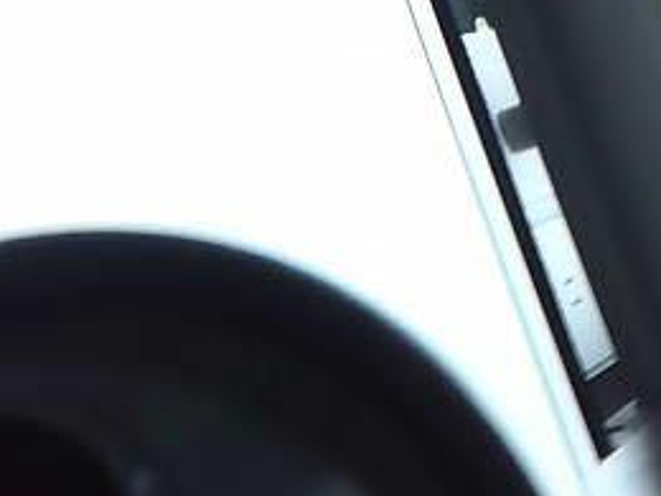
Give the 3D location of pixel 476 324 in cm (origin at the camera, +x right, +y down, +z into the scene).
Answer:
(5.2, 2.7, 42.1)

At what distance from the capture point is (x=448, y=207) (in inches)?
16.79

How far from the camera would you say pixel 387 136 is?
408mm

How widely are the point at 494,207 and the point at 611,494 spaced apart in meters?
0.118

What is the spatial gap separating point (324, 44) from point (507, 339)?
0.129m

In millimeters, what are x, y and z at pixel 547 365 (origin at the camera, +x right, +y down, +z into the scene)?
(82, 44, 448)

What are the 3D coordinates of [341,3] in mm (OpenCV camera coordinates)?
(4, -87, 408)

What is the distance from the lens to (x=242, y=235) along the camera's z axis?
342 mm

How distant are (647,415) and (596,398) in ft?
0.129

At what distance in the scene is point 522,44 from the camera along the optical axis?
0.497m

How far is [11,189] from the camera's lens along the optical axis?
284mm

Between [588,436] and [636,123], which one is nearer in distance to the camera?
[588,436]

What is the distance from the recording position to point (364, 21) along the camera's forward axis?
416mm

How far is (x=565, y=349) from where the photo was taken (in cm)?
45.9

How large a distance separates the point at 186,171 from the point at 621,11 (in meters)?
0.249

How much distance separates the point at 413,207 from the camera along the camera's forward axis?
1.344ft

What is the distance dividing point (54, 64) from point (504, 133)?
0.219 metres

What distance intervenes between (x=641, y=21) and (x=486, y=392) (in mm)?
185

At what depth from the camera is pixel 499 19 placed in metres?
0.489
